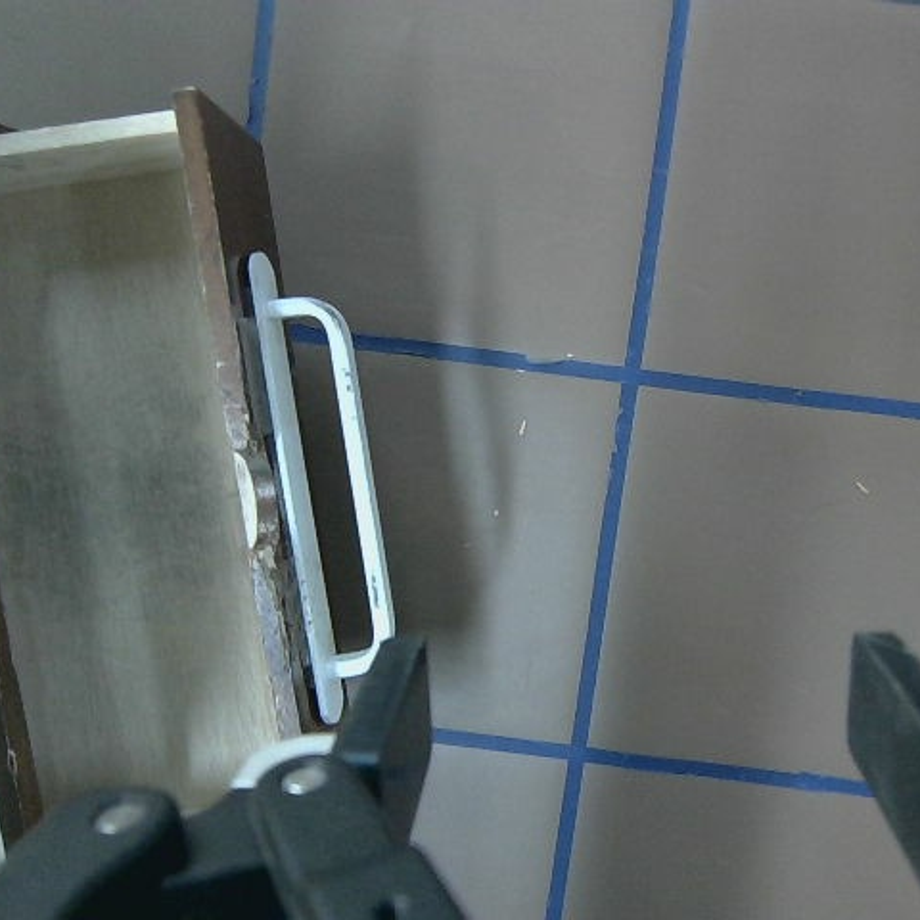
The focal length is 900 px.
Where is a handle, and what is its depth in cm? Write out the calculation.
Position in the image: (273, 307)
Endpoints: (299, 297), (356, 676)
Apparent span = √((356 - 299)² + (676 - 297)²) = 383 px
Real span ≈ 16.7 cm
Distance from the camera = focal length × real span / apparent span = 900 × 16.7 / 383 = 39.2 cm
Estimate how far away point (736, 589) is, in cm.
53.8
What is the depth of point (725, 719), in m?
0.546
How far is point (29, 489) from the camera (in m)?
0.443
